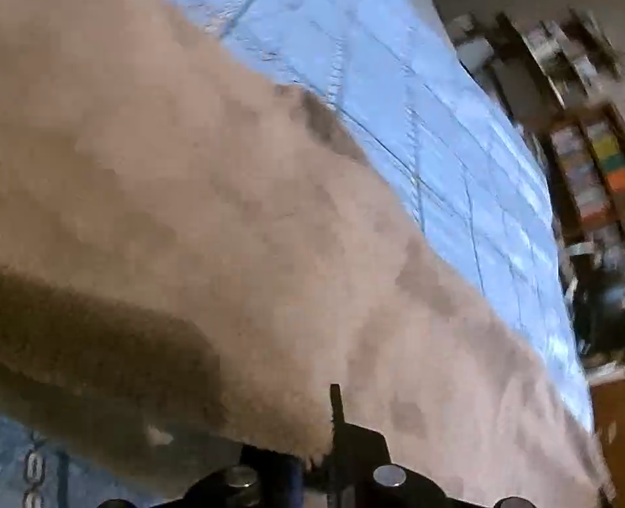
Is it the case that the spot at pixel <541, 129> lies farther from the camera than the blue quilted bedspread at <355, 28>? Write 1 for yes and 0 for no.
1
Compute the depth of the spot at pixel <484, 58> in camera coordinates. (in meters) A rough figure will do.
3.14 meters.
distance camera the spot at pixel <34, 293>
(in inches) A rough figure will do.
3 inches.
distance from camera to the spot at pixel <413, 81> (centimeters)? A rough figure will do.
57 centimeters.
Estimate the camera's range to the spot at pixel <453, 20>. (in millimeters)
3275 millimeters.
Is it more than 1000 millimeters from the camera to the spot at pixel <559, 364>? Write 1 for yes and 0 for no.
0
